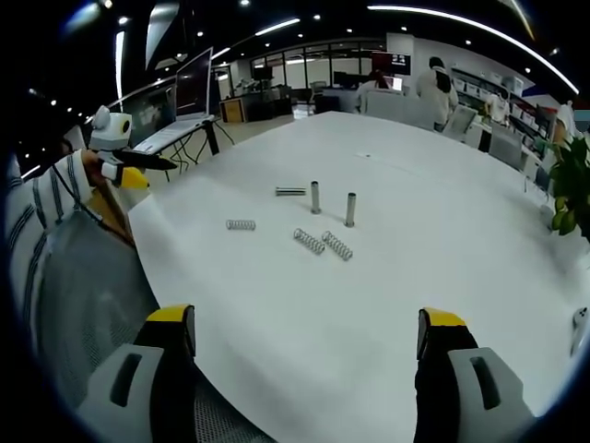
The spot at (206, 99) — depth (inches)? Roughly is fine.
18 inches
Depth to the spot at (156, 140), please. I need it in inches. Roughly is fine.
18 inches
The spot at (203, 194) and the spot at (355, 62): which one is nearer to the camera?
the spot at (203, 194)
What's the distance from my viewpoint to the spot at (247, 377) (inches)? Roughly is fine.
6 inches
